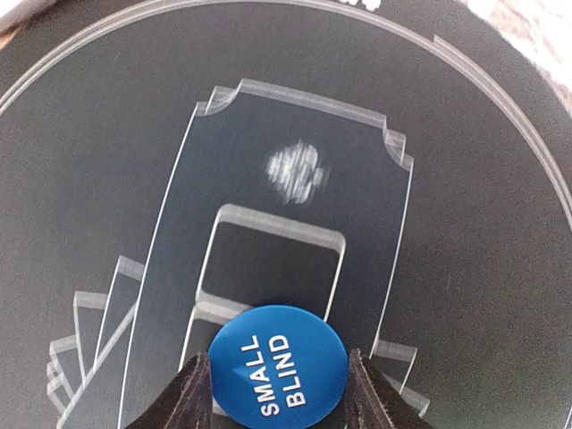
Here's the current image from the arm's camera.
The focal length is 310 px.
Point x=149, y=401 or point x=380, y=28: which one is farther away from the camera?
Point x=380, y=28
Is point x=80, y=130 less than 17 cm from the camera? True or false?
True
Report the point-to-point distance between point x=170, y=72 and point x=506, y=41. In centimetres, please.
18.3 cm
